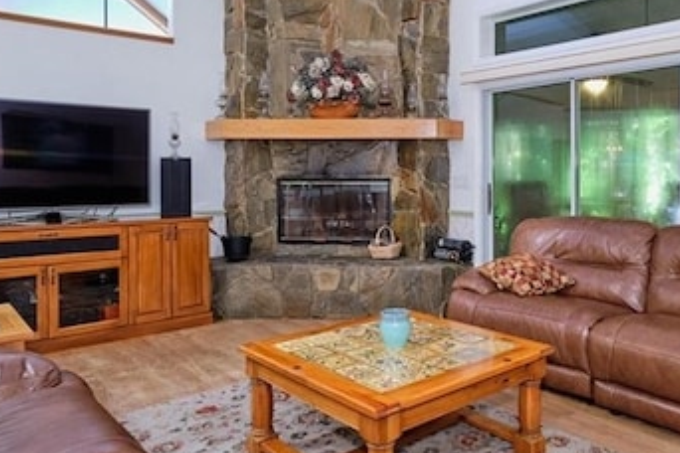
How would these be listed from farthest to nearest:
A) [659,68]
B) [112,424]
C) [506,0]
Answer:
[506,0] → [659,68] → [112,424]

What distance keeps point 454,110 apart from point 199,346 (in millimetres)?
2742

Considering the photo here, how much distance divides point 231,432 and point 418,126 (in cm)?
281

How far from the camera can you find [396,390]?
2.03 m

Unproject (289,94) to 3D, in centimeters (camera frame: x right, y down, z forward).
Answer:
(-42, -116, 517)

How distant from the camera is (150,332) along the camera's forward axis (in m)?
4.66

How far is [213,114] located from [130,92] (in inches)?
26.2

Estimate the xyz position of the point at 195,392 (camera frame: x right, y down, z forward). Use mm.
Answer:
(-731, 864, 3460)

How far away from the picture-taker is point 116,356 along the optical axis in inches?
165

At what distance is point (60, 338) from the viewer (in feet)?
14.4

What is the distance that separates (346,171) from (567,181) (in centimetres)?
195

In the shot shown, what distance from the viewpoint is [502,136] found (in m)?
4.89

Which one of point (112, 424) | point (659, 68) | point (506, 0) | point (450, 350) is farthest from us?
point (506, 0)

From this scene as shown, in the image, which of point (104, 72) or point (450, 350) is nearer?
point (450, 350)

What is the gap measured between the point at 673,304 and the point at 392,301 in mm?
2354

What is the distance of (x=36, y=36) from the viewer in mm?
4579

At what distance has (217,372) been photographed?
376cm

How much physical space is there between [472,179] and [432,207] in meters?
0.42

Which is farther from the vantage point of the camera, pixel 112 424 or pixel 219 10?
pixel 219 10

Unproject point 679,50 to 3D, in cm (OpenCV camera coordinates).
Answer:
(211, -109, 327)

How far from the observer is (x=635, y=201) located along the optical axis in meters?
3.89

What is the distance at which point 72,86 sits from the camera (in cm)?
473

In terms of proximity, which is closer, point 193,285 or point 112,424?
point 112,424
